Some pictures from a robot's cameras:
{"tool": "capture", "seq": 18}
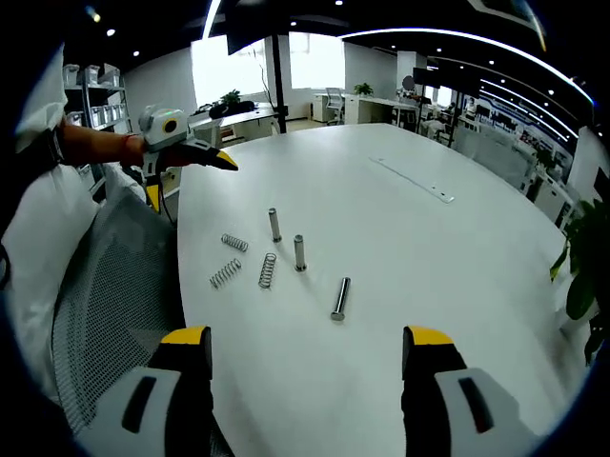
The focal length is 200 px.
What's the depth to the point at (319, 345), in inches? 8.1 in.
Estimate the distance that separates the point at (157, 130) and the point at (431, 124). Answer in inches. 175.8 in.
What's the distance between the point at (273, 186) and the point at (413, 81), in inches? 176.8 in.
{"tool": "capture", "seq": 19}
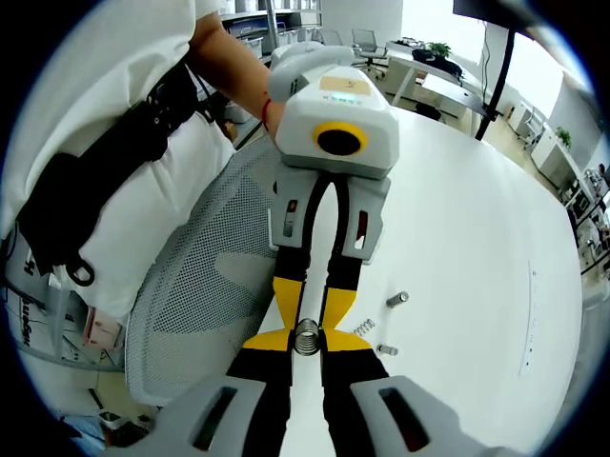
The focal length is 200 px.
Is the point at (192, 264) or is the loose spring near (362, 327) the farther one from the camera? The loose spring near (362, 327).
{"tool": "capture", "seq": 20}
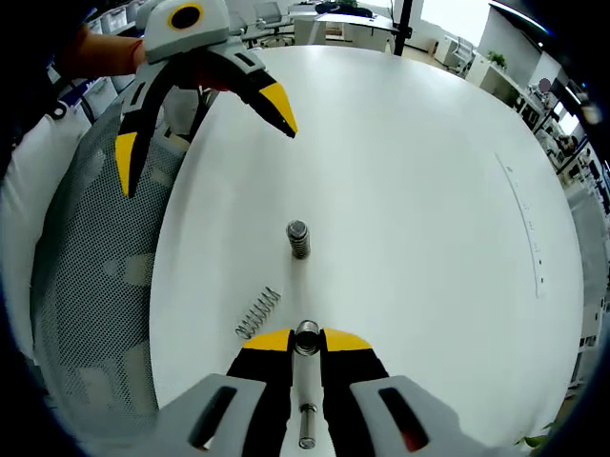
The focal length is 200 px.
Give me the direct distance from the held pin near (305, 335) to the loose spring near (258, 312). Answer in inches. 3.1 in.
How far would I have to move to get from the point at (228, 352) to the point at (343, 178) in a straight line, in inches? 8.8 in.
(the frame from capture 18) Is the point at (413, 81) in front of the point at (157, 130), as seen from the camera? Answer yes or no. No.
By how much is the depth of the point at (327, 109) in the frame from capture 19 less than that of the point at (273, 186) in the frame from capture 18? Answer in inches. 15.3 in.
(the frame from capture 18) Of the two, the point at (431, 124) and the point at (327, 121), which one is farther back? The point at (327, 121).
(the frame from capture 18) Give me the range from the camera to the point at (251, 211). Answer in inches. 15.5 in.
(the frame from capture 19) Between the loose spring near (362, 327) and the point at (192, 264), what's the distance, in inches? 10.1 in.
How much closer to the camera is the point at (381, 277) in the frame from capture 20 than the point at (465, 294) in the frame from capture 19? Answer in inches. 3.4 in.
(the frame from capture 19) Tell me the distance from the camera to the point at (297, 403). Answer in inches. 8.7 in.
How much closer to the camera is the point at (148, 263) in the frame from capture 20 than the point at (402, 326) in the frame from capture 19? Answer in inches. 2.6 in.
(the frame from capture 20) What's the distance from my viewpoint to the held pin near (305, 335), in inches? 4.3 in.
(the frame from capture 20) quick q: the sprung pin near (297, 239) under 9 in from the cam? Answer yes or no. Yes.
